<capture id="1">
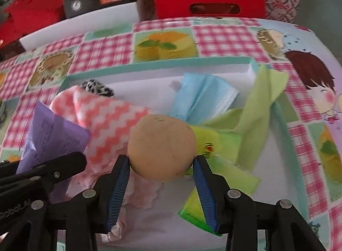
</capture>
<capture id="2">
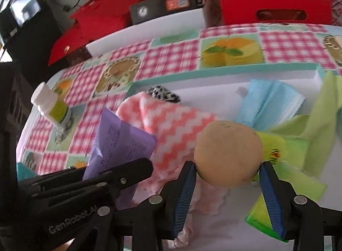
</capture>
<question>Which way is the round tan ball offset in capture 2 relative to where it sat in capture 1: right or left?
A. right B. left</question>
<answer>A</answer>
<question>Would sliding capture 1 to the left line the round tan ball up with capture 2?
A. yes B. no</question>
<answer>B</answer>
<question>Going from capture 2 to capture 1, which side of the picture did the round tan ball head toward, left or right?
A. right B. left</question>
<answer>B</answer>
